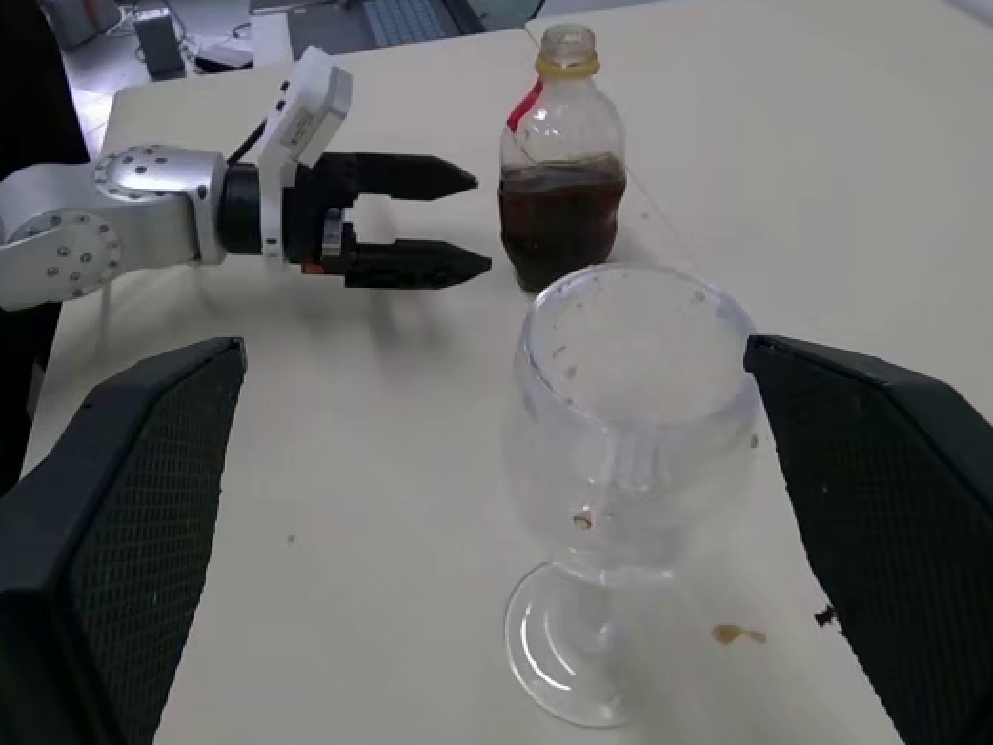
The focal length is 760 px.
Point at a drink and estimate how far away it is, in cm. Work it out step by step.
Position in the image: (559, 202)
Edge pixels: (501, 232), (616, 216)
Apparent size = sqrt((616 - 501)^2 + (232 - 216)^2) = 116 px
Actual size: about 6.3 cm
Depth = focal length * actual size / apparent size = 760 * 6.3 / 116 = 41.3 cm
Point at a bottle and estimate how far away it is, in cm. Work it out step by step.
Position in the image: (565, 136)
Edge pixels: (502, 158), (622, 158)
Apparent size = 622 - 502 = 120 px
Actual size: about 6.2 cm
Depth = focal length * actual size / apparent size = 760 * 6.2 / 120 = 39.3 cm
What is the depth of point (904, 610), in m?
0.071
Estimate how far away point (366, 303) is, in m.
0.440
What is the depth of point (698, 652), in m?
0.288
